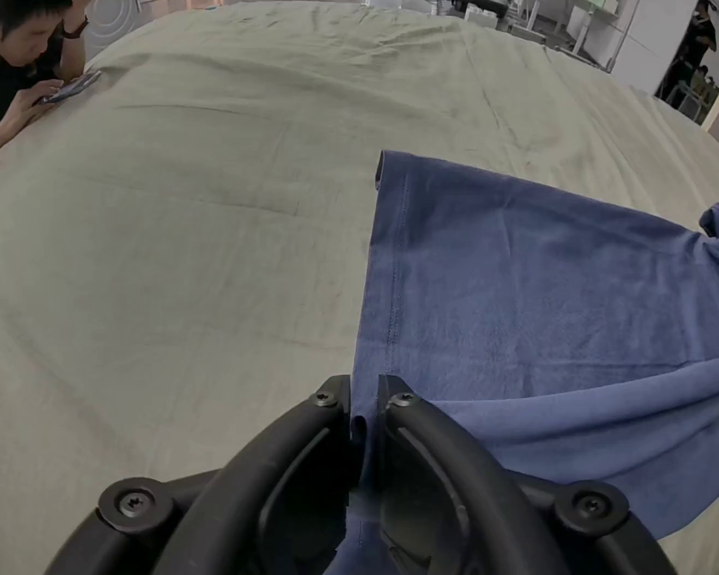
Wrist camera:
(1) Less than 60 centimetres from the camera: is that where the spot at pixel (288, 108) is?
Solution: Yep.
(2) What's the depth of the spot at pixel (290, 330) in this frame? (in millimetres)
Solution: 165 millimetres.
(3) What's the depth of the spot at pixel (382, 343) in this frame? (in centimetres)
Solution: 16.1 centimetres.
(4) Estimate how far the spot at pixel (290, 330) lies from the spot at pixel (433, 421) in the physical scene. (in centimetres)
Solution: 10.4 centimetres.
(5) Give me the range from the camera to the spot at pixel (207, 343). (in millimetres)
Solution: 157 millimetres.
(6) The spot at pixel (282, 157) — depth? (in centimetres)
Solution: 23.0 centimetres.
